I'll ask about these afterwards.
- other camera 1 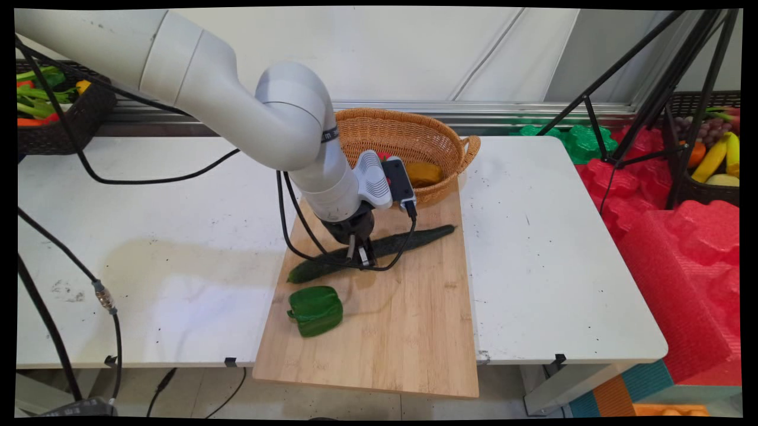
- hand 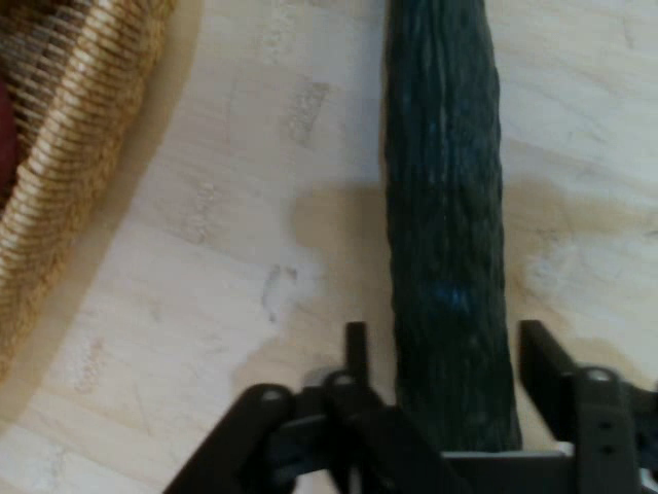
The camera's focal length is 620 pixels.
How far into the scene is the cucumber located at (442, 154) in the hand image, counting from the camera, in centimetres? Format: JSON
{"answer_cm": 17.7}
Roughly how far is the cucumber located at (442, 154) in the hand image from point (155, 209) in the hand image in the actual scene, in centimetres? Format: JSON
{"answer_cm": 12.0}
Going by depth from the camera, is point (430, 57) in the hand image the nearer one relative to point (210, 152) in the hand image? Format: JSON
{"answer": true}
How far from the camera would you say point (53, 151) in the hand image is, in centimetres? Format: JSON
{"answer_cm": 16.9}
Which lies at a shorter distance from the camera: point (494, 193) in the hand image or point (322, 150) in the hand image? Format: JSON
{"answer": "point (494, 193) in the hand image"}
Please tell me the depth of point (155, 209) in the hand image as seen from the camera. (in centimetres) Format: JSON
{"answer_cm": 24.3}
